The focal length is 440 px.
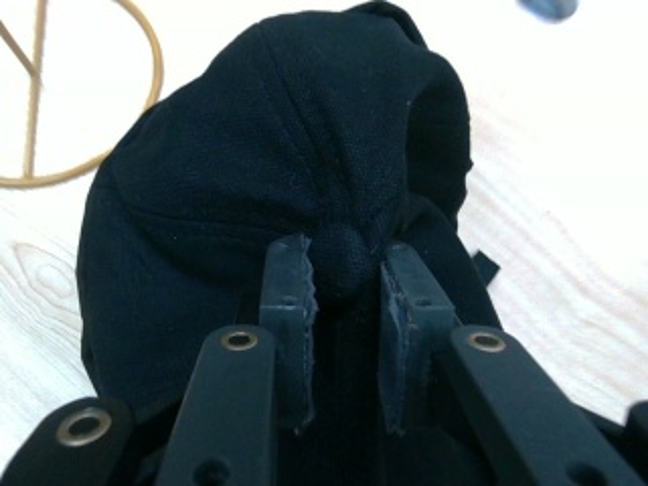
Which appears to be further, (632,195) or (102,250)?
(632,195)

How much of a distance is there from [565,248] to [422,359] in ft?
0.806

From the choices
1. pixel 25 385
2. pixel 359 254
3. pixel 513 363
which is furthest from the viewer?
pixel 25 385

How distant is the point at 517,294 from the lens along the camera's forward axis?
270 millimetres

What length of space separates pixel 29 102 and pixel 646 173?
16.00 inches

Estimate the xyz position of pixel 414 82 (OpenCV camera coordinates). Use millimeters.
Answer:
(25, -46, 126)

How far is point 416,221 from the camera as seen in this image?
0.483 ft

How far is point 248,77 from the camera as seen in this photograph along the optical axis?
11.4 centimetres

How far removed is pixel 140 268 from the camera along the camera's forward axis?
0.412 feet

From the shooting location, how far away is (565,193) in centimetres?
29.4

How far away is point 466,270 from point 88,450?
0.122 meters

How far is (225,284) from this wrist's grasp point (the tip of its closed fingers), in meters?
0.030

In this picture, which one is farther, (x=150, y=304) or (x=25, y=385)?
(x=25, y=385)

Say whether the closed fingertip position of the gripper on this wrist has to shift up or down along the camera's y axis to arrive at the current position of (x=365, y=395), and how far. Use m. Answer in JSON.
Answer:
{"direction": "down", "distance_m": 0.026}

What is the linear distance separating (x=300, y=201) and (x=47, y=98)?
0.252m

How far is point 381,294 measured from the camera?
0.094 meters

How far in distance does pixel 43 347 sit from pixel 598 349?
31.4cm

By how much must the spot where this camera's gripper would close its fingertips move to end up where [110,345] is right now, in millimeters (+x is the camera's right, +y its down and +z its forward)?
(-64, 23, 11)

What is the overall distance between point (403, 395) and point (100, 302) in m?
0.097

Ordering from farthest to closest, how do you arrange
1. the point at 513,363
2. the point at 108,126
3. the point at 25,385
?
the point at 108,126, the point at 25,385, the point at 513,363

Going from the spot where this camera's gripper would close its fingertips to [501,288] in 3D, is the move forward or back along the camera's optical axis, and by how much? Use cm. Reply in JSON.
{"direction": "forward", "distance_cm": 15.7}

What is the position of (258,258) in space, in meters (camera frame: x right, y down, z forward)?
(-0.017, 0.004, 0.113)

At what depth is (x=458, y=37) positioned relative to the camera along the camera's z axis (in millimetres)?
320

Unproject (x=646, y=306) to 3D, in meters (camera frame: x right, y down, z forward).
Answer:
(0.196, 0.039, 0.277)

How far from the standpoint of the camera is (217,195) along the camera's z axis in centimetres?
11.0

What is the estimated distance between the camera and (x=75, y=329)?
0.762 ft

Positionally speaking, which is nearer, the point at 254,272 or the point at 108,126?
the point at 254,272
